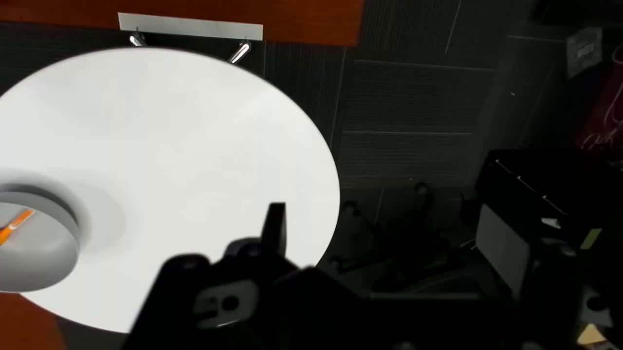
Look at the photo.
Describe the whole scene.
A round white tabletop fills much of the left side, with a grey round container holding something orange at its left edge. Dark gripper parts reach in from the bottom, and the floor around the table is dark with thin pale lines. Reddish-brown surfaces show at the top and the lower left, and there are dark, hard-to-make-out objects on the right.
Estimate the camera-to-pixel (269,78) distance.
145.5 cm
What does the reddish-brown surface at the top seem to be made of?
Wood, or something wood-like
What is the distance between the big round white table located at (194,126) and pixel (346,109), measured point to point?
113.1 cm
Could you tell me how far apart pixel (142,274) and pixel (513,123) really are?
189.3 cm
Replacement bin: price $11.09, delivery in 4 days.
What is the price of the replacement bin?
The replacement bin costs $11.09.
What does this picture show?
It shows a view from above of a round white surface with a grey container on it, a dark floor beyond, and black gripper parts in the foreground.
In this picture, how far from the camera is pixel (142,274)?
68.6 cm
